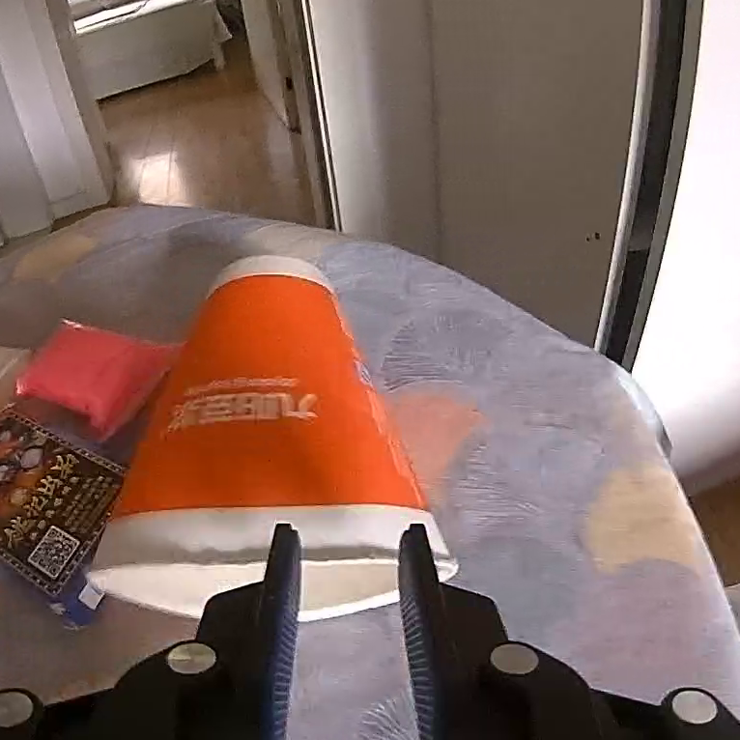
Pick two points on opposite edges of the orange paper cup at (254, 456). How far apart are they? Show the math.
Actual size ≈ 8.7 cm
Edges: (110, 521), (382, 399)
Size in pixels = sqrt((382 - 110)^2 + (521 - 399)^2) = 298 px
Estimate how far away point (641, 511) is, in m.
0.182
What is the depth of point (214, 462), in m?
0.151
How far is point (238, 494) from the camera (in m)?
0.144
